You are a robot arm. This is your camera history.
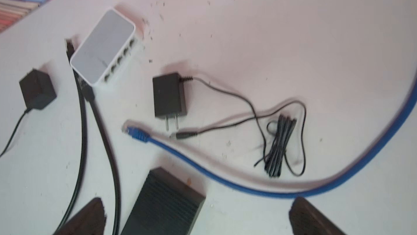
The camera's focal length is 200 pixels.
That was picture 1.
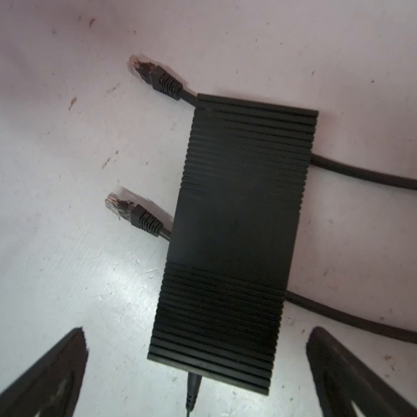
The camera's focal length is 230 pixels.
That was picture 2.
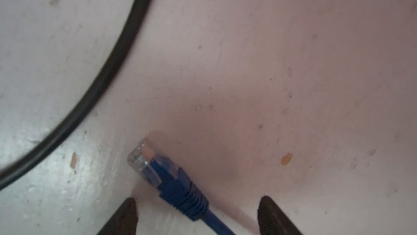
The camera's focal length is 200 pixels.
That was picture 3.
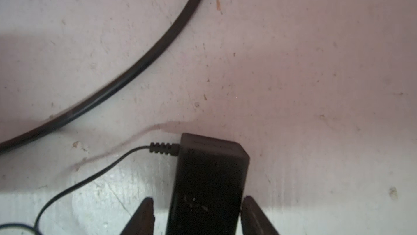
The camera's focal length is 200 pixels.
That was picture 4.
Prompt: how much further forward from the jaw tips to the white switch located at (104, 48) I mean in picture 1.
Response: 9 inches

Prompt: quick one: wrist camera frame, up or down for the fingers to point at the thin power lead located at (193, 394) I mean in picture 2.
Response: down

